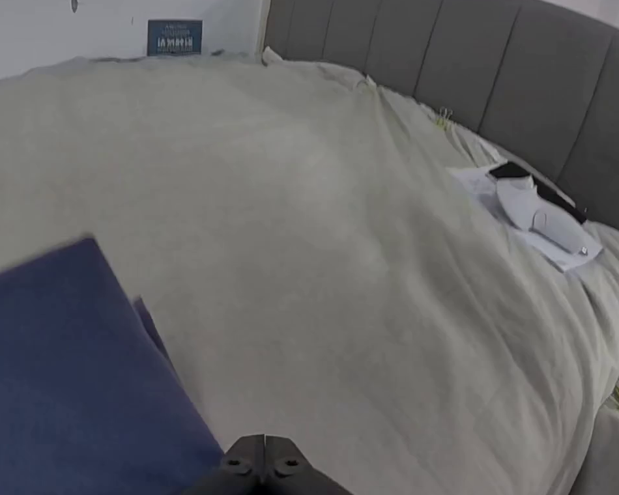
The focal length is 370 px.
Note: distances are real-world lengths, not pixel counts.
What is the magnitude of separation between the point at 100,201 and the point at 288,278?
6.59 inches

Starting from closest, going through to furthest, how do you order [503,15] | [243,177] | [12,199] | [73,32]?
[12,199] < [243,177] < [503,15] < [73,32]

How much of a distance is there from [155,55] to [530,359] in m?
1.189

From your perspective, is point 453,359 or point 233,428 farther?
point 453,359

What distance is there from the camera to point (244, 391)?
0.170 m

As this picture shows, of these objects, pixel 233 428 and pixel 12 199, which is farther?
pixel 12 199

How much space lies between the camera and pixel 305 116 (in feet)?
1.683

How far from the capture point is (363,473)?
150mm

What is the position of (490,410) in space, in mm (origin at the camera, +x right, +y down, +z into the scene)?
(113, 95, 194)

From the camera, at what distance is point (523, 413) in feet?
0.650

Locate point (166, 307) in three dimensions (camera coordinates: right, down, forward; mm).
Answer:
(-82, 34, 200)

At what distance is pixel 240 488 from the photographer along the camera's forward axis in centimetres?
7.4

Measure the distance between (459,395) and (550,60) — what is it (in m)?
0.548

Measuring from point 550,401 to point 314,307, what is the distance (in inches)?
7.17

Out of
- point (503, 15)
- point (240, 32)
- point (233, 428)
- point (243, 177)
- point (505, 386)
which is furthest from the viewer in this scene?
point (240, 32)

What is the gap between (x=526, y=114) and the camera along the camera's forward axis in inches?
20.45

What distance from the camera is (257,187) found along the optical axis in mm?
331

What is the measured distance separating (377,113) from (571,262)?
14.57 inches

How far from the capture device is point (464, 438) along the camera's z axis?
0.176 metres

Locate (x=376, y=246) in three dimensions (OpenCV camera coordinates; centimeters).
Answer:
(5.4, -0.1, 29.6)

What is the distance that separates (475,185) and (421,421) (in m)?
0.376

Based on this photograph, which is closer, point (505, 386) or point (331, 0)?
point (505, 386)

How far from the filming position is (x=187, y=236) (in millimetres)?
255
